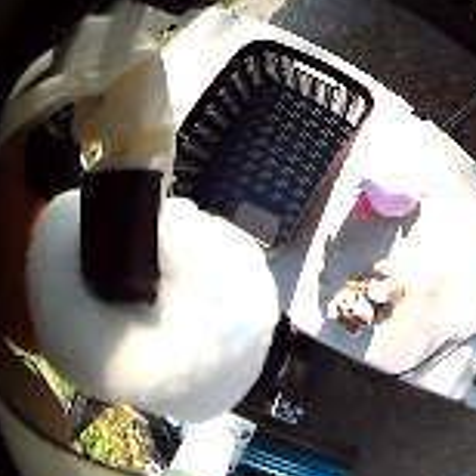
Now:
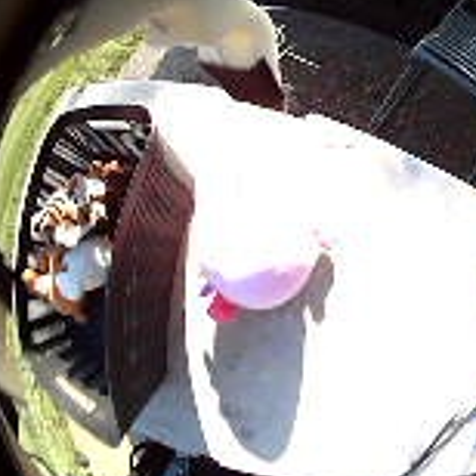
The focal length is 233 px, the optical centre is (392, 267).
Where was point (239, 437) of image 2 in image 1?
[321, 299]
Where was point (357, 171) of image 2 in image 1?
[445, 163]
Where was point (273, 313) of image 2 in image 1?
[382, 222]
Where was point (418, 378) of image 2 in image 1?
[445, 294]
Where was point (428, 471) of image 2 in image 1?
[428, 375]
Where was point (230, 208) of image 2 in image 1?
[389, 160]
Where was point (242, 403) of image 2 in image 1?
[339, 274]
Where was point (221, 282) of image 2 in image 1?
[374, 192]
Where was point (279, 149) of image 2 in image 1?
[408, 136]
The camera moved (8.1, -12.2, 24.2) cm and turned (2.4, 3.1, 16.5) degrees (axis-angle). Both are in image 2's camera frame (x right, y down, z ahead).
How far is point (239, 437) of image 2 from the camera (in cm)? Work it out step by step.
In image 1: (321, 299)
Lens distortion: too large to triangulate
Depth ≈ 27.1 cm
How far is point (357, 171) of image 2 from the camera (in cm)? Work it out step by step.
In image 1: (445, 163)
Lens distortion: too large to triangulate
Depth ≈ 32.4 cm
